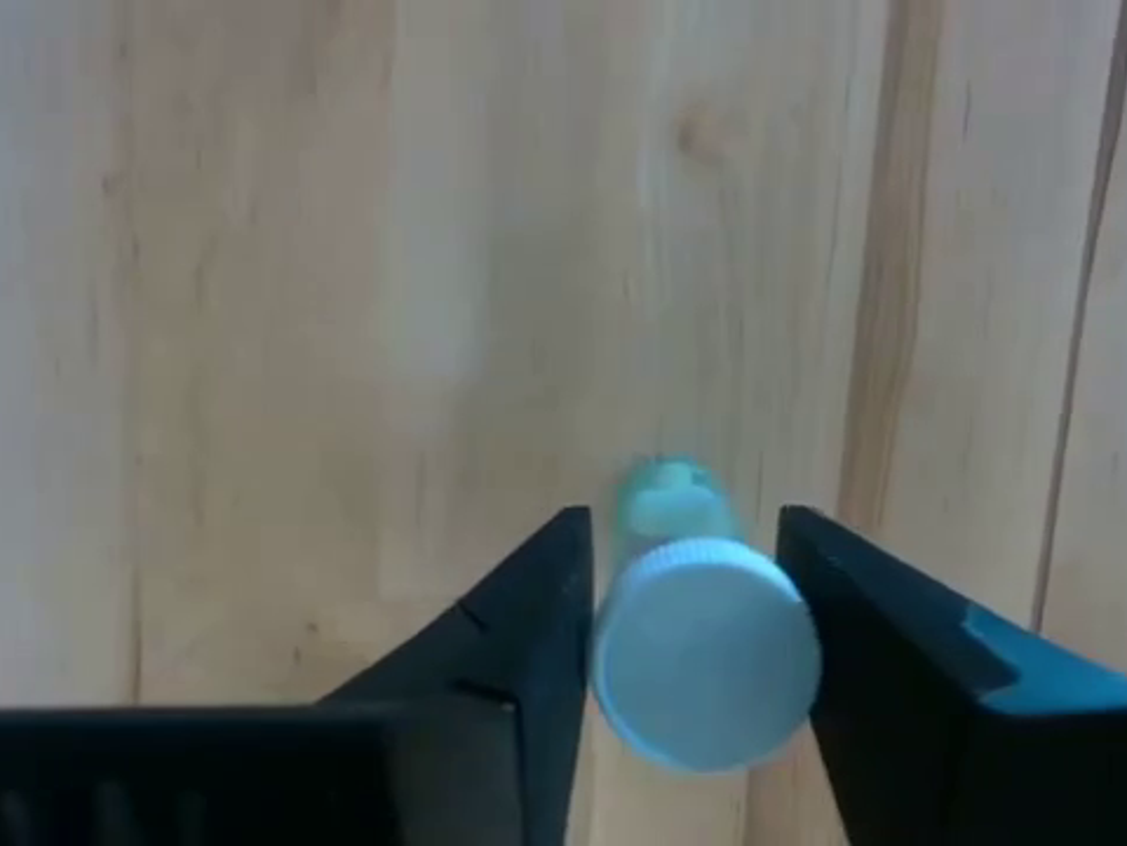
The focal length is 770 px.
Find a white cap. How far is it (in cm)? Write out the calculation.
Position in the image: (707, 642)
Edge pixels: (705, 539), (705, 771)
Apparent size = 771 − 539 = 232 px
Physical size ≈ 2.5 cm
Distance from the camera = focal length × physical size / apparent size = 770 × 2.5 / 232 = 8.3 cm
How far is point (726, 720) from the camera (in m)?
0.08
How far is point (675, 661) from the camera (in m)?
0.08
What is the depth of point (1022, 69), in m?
0.14
